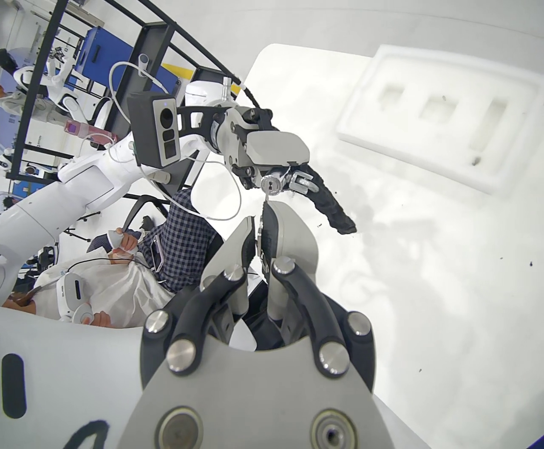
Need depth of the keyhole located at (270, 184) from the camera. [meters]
0.166 m
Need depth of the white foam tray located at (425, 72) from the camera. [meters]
0.356 m
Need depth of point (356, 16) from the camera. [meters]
1.057 m
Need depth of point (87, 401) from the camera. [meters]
0.211 m
